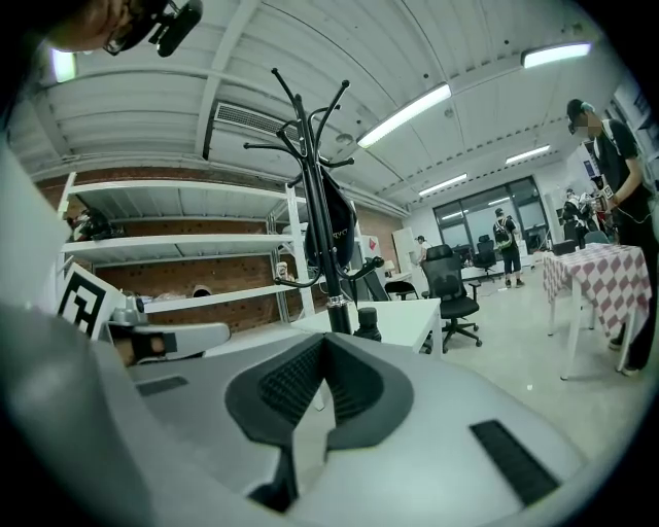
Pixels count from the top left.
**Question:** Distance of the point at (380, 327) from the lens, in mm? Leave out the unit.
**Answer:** 667

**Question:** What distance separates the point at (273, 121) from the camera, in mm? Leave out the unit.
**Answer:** 1269

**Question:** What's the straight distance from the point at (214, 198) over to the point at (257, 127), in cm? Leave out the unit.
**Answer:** 87.2

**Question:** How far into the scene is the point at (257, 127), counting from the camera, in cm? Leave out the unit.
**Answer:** 123.1

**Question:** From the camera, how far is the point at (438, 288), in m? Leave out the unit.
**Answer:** 1.681

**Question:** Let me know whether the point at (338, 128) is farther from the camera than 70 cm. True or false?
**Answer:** True.

